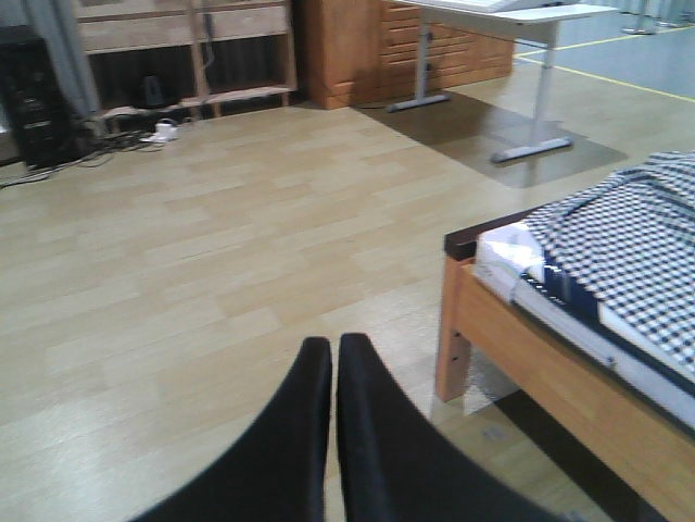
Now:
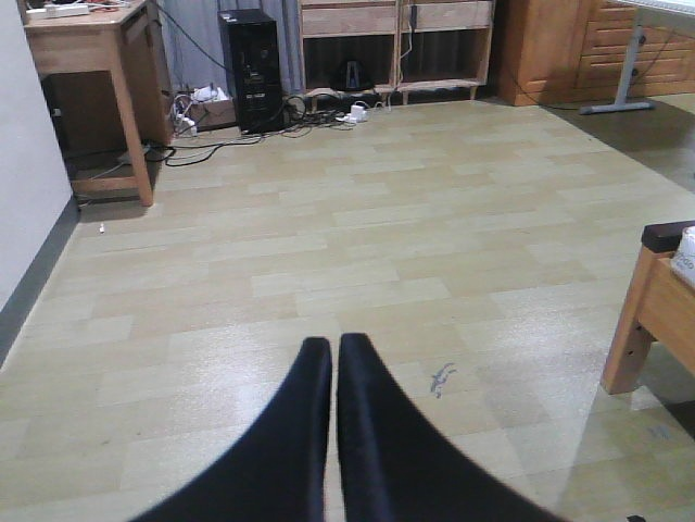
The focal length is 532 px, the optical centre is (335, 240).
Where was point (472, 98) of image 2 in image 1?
[286, 104]
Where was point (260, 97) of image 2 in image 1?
[42, 126]
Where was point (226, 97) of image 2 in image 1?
[1, 129]
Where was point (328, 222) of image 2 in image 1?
[140, 263]
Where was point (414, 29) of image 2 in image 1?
[212, 38]
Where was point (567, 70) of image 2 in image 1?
[369, 69]
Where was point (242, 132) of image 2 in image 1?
[28, 167]
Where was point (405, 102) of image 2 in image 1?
[218, 115]
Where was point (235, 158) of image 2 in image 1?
[20, 200]
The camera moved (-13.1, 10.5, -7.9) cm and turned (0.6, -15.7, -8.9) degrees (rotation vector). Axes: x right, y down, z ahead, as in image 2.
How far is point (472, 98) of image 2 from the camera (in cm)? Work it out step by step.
Match in image 1: (286, 104)
Lens distortion: small
With the camera's turn undone = (286, 104) rotated by (-0.6, 15.7, 8.9) degrees = (454, 113)
Disparity in x = 454 - 472 = -18 px
Pixels from centre = 454 - 335 = 119 px
Depth = (focal length × move right - pixels from centre × move ahead) / disparity = (532 × (-13.1) - 119 × (-7.9)) / (-18) = (-6969.2 - (-940.1)) / (-18) = -6029.1 / (-18) = 335.0 cm
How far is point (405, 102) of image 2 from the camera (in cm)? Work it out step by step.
Match in image 1: (218, 115)
Lens distortion: small
With the camera's turn undone = (218, 115) rotated by (-0.6, 15.7, 8.9) degrees = (385, 118)
Disparity in x = 385 - 405 = -20 px
Pixels from centre = 385 - 335 = 50 px
Depth = (focal length × move right - pixels from centre × move ahead) / disparity = (532 × (-13.1) - 50 × (-7.9)) / (-20) = (-6969.2 - (-395)) / (-20) = -6574.2 / (-20) = 328.7 cm
